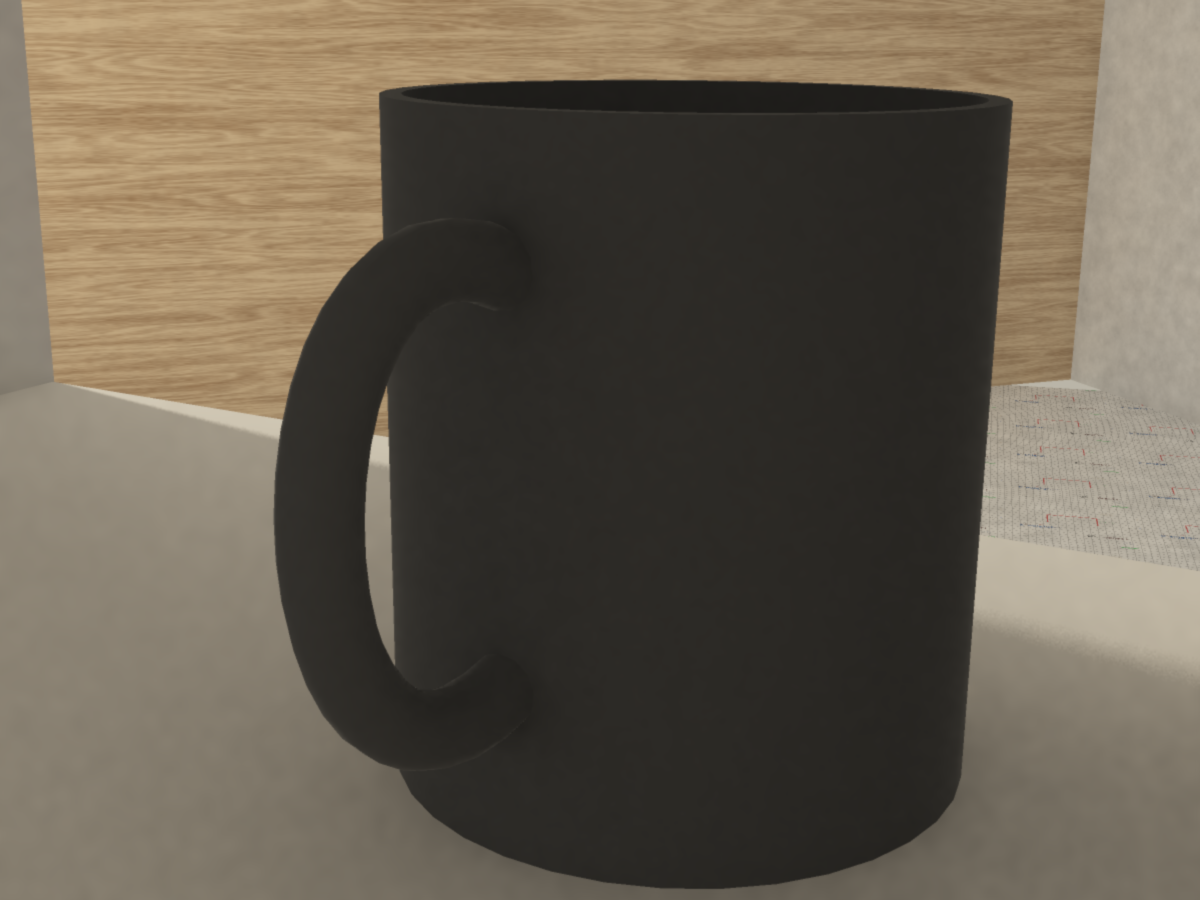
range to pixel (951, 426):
8.1 inches
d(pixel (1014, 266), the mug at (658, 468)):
183.8 inches
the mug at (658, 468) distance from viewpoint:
7.6 inches
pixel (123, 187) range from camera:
146.9 inches
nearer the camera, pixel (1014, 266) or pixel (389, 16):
pixel (389, 16)
